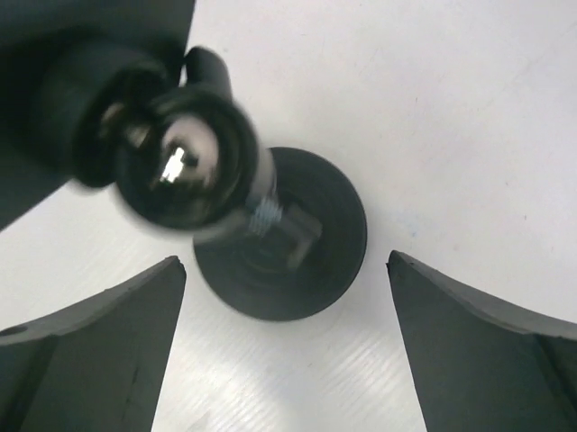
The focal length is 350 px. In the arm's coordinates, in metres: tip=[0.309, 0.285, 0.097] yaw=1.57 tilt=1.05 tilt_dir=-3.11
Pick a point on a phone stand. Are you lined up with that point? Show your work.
Phone stand: pixel (315, 226)
Going straight down, the gripper lands at: (295, 267)
Error right in the image ~ 0.013 m
Error up in the image ~ 0.025 m
Image right, in the arm's axes = (cos(yaw), sin(yaw)) = (cos(1.57), sin(1.57)) = (0.001, 1.000)
Image up, in the arm's axes = (-sin(yaw), cos(yaw)) = (-1.000, 0.001)
Move = error right * image right + error up * image up = 0.013 * (0.001, 1.000) + 0.025 * (-1.000, 0.001) = (-0.025, 0.013) m
New position = tip + move = (0.309, 0.285) + (-0.025, 0.013) = (0.284, 0.298) m
Length of the move = sqrt((-0.025)**2 + 0.013**2) = 0.028 m
Lined up (within 0.02 m)? 0.028 >= 0.02, so no
